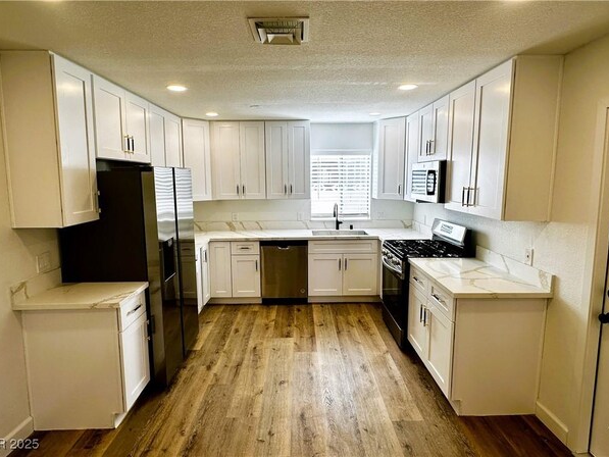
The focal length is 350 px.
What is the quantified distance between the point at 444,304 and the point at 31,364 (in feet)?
8.92

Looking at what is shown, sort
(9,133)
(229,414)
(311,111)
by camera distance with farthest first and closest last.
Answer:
1. (311,111)
2. (229,414)
3. (9,133)

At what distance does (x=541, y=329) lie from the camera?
2338 millimetres

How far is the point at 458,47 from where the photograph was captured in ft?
6.59

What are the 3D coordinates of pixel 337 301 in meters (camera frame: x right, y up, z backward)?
(0.42, -0.95, -4.59)

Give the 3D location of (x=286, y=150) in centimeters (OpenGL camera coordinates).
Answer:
(-24, 101, -459)

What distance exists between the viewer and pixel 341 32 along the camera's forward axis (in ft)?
5.87

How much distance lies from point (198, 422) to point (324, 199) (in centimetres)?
338

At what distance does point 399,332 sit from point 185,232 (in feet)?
7.20

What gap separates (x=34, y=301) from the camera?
219cm

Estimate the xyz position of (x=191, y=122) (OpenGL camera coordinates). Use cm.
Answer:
(-138, 128, -430)

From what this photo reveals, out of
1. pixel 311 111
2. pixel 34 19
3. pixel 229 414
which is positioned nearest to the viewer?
pixel 34 19

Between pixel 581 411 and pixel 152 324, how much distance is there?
9.26ft

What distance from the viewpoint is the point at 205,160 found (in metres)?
4.49

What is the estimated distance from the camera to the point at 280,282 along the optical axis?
448 cm

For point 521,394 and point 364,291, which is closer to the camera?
point 521,394

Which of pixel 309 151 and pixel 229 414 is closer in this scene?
pixel 229 414

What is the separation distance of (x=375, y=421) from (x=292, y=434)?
568 millimetres

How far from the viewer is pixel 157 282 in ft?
8.64

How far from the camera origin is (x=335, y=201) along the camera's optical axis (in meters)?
5.11

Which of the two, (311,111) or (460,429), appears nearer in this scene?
(460,429)

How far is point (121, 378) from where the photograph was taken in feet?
7.49

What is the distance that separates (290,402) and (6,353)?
1.81m
